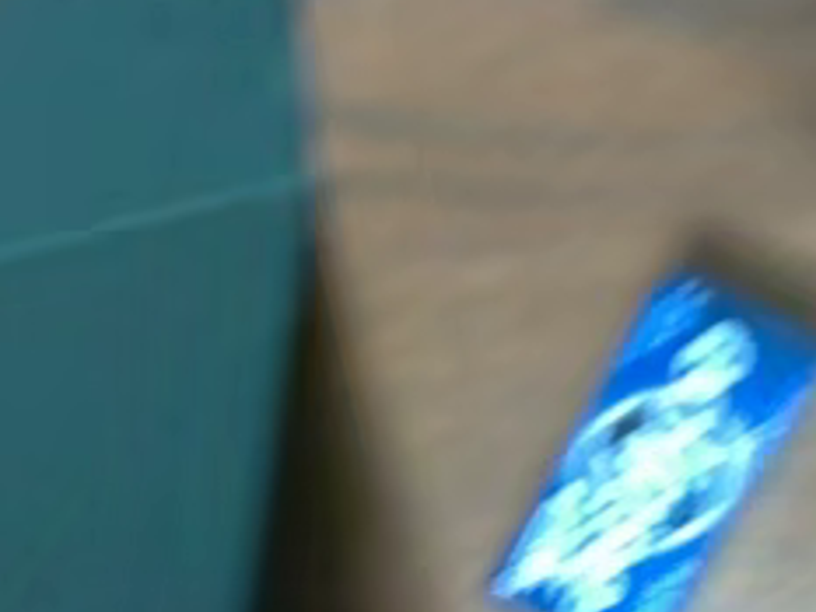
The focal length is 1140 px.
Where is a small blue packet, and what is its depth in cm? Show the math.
Position in the image: (691, 414)
Edges: (574, 428), (730, 516)
Apparent size = √((730 − 574)² + (516 − 428)²) = 179 px
Physical size ≈ 3.6 cm
Depth = focal length × physical size ÷ apparent size = 1140 × 3.6 ÷ 179 = 22.9 cm
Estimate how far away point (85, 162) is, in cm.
30.9
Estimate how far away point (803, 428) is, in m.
0.242
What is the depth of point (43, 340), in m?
0.291
